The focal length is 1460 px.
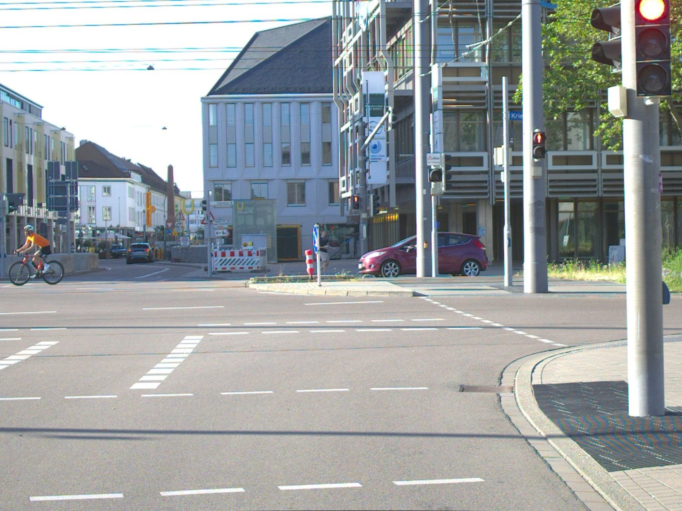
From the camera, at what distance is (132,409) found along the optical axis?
1219 centimetres

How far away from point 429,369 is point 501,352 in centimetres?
250

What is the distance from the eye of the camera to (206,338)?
64.7 feet

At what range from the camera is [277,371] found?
15.2m

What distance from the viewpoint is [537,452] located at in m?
9.88

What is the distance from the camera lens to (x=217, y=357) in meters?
17.2

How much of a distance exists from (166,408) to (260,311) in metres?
12.8

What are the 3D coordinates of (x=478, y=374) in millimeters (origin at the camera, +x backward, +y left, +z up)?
(-14805, -1397, -1202)

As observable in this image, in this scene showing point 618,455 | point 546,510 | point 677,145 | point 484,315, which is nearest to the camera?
point 546,510

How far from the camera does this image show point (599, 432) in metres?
10.7

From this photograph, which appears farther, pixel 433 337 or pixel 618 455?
pixel 433 337

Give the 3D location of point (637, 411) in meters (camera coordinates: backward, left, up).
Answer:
(-11.77, -2.39, -1.25)

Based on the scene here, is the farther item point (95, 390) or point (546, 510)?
point (95, 390)

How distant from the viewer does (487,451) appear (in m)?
9.94

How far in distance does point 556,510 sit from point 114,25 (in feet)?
99.9

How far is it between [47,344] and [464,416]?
889 cm

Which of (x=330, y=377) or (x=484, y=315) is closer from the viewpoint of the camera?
(x=330, y=377)

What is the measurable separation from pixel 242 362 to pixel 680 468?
26.9 feet

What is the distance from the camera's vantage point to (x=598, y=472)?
9.08m

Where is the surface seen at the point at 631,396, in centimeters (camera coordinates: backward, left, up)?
(-1294, -258, -125)

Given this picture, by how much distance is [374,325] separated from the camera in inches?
867

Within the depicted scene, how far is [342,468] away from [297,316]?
14.8 meters

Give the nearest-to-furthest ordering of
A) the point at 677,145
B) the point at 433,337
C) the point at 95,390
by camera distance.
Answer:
the point at 95,390 → the point at 433,337 → the point at 677,145
